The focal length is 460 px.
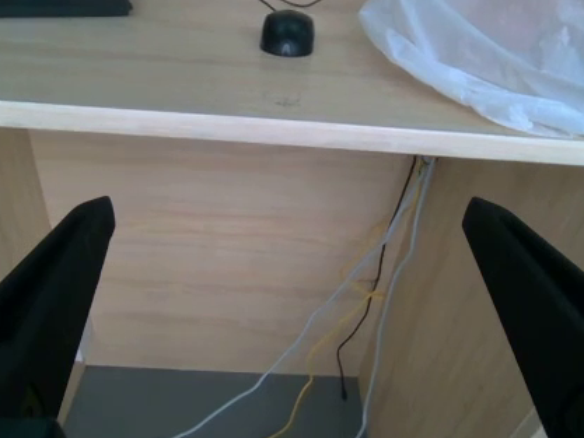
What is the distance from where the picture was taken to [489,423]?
0.606m

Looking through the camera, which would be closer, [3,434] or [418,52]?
[3,434]

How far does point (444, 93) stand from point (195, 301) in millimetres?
790

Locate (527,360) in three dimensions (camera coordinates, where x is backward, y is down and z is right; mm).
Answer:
(-104, 32, 53)

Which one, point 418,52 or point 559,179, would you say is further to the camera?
point 559,179

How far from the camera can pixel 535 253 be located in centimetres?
11.1

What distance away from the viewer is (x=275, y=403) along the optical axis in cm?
107.1

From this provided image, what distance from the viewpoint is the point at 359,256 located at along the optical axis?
3.077ft

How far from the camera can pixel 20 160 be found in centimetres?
72.0

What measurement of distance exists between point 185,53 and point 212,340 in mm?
825

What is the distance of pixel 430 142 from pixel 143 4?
1.259 ft

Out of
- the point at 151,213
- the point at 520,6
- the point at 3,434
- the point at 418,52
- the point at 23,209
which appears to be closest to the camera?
the point at 3,434

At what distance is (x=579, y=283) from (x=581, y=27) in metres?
0.243

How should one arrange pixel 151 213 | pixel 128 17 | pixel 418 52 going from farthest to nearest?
pixel 151 213
pixel 128 17
pixel 418 52

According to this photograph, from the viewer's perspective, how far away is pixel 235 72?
1.173ft

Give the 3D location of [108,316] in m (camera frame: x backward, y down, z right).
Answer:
(-1.025, 0.229, -0.423)

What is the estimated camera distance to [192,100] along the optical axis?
30.0 centimetres

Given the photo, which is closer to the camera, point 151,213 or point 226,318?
point 151,213

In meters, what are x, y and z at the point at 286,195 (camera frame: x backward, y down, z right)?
(-0.848, -0.042, -0.008)

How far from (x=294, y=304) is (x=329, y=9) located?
2.085 ft

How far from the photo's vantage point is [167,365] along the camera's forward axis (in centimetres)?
113.2

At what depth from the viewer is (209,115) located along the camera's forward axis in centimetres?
28.0

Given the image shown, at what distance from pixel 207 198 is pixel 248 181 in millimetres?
85
